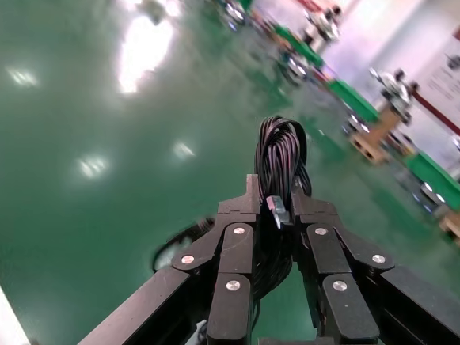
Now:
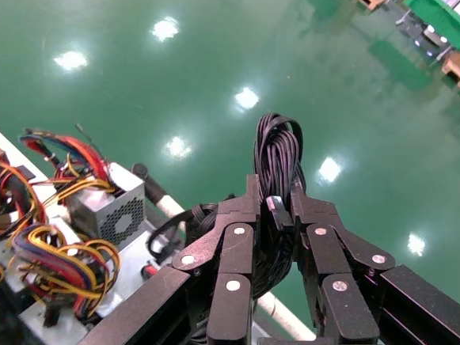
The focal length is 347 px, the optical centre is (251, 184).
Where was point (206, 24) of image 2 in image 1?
[223, 160]
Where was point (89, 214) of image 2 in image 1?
out of view
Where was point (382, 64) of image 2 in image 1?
[382, 213]
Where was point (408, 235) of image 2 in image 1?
out of view
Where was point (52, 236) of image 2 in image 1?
out of view
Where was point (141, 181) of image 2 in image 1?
out of view
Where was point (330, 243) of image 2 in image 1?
on the gripper
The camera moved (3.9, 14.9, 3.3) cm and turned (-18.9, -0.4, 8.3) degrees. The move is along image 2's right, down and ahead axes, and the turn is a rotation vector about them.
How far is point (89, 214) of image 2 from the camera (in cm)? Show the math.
Match in image 1: out of view, so can't triangulate
Estimated depth ≈ 44.8 cm
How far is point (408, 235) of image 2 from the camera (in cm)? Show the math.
Match in image 1: out of view, so can't triangulate
Estimated depth ≈ 244.8 cm
